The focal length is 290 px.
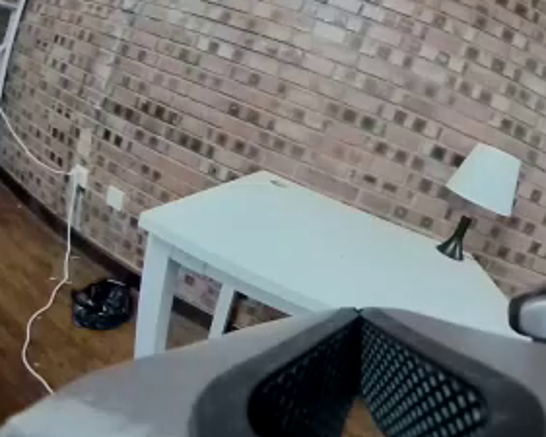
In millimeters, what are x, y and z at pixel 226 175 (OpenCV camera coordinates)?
(-175, -155, 1106)

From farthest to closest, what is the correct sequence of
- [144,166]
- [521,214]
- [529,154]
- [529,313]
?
[144,166], [521,214], [529,154], [529,313]

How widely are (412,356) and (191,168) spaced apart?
114.7cm

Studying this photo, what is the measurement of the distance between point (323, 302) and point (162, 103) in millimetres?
1018

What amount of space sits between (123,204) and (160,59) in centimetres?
63.9

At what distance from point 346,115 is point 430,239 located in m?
0.518

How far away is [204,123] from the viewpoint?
1.079 meters

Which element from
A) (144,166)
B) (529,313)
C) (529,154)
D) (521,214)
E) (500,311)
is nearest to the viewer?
(529,313)

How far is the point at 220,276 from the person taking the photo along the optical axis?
51.9cm

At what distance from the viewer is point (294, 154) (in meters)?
1.002

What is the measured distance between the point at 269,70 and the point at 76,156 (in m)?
1.033

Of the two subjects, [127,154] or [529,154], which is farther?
[127,154]

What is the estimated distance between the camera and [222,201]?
2.262ft

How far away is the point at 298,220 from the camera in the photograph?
73.2cm

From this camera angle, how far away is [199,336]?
1307mm

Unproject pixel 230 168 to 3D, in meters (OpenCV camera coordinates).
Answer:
(-0.160, -0.182, 1.092)

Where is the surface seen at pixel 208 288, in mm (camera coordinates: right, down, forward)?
(-270, 294, 1274)

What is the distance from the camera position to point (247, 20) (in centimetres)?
92.4

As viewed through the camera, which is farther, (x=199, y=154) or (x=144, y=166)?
(x=144, y=166)

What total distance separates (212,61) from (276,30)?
10.54 inches

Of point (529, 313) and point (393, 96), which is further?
point (393, 96)

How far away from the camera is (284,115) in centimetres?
97.5

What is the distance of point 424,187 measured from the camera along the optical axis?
0.891 metres
